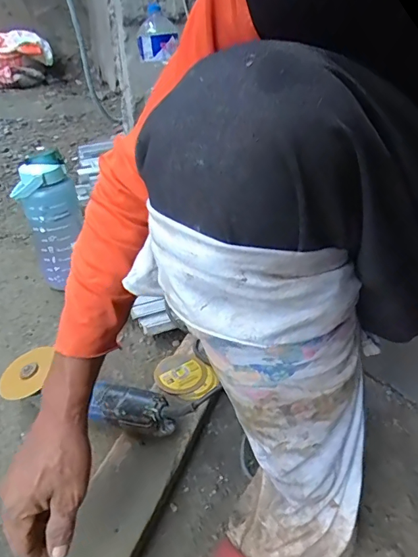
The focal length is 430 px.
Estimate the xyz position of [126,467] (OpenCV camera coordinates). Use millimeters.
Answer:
(-108, 248, 562)

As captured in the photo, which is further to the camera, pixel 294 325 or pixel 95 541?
pixel 95 541

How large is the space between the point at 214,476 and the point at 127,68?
1.211 m

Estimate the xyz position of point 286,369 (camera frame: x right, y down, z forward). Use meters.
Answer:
(0.052, 0.062, 0.294)

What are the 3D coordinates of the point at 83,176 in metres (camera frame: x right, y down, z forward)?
(-0.319, -0.258, 1.105)

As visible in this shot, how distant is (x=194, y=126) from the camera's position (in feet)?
0.650

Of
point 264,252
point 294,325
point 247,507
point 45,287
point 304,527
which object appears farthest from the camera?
point 45,287

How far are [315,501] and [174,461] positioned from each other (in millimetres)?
205

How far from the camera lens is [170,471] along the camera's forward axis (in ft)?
1.815

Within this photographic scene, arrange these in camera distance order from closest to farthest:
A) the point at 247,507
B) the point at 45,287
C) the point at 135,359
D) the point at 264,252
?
the point at 264,252 < the point at 247,507 < the point at 135,359 < the point at 45,287

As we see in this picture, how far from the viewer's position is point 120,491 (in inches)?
21.16

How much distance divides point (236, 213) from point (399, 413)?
0.598 m

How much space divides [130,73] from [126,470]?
46.62 inches

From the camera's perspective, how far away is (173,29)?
1131mm

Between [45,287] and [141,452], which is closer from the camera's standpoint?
[141,452]

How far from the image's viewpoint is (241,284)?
0.717 ft

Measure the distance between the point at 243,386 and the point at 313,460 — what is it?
0.144 metres

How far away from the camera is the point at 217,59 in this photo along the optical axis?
0.696 ft

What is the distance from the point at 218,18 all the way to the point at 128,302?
268 mm

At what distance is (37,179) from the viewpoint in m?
0.830

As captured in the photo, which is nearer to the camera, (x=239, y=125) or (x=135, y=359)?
(x=239, y=125)

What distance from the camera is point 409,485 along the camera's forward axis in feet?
1.932

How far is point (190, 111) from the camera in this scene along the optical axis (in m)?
0.202
